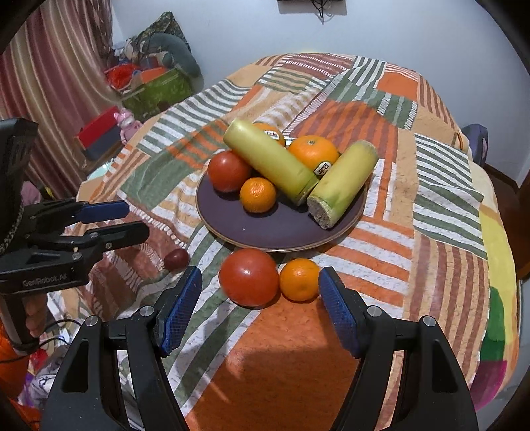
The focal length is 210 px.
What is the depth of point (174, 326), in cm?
7.0
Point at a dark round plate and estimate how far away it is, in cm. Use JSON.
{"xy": [288, 228], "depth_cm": 19.5}
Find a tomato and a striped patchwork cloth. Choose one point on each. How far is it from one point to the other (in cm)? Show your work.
Tomato: at (247, 274), depth ≈ 14.1 cm
Striped patchwork cloth: at (427, 247), depth ≈ 15.4 cm
Offset in the image plane ≈ 17.9 cm
Depth offset = 15.4 - 14.1 = 1.3 cm
Total distance = √(offset in the image plane² + depth offset²) = √(17.9² + 1.3²) = 17.9 cm
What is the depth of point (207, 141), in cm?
33.4
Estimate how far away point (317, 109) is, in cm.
34.6
